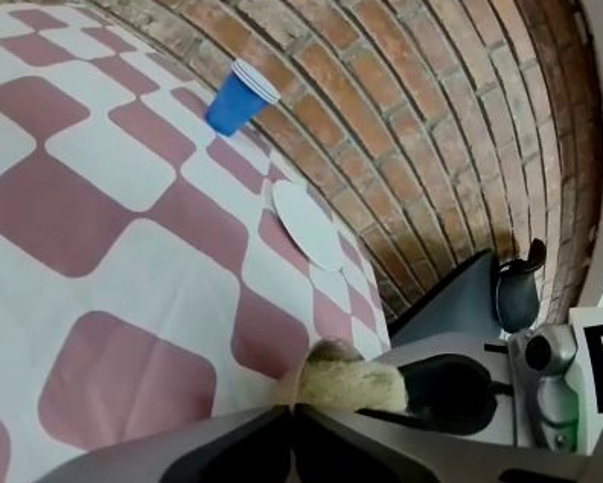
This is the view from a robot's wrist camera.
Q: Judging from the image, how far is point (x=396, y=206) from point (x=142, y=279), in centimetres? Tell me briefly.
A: distance from point (x=396, y=206) to point (x=142, y=279) is roughly 51.3cm
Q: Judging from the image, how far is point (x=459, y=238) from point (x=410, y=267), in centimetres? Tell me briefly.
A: distance from point (x=459, y=238) to point (x=410, y=267) is roughly 15.4cm
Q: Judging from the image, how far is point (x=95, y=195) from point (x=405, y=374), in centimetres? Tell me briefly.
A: distance from point (x=95, y=195) to point (x=405, y=374) is roughly 23.1cm
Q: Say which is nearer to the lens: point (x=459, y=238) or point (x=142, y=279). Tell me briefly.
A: Between point (x=142, y=279) and point (x=459, y=238), the nearer to the camera turns out to be point (x=142, y=279).
